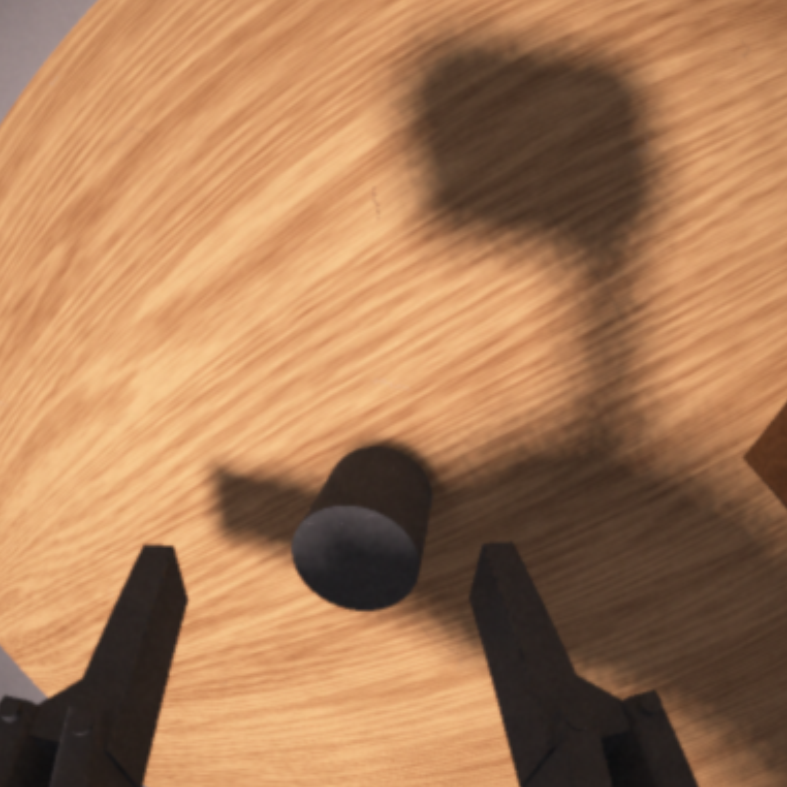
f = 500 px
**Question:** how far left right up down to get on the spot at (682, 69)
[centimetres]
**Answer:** right by 7.8 and up by 12.2

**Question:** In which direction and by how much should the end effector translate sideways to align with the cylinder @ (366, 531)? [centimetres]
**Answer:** right by 0.8

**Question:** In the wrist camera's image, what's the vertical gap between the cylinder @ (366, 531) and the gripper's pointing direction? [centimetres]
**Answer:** up by 1.9

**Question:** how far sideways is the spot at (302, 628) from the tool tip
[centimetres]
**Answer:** left by 0.9

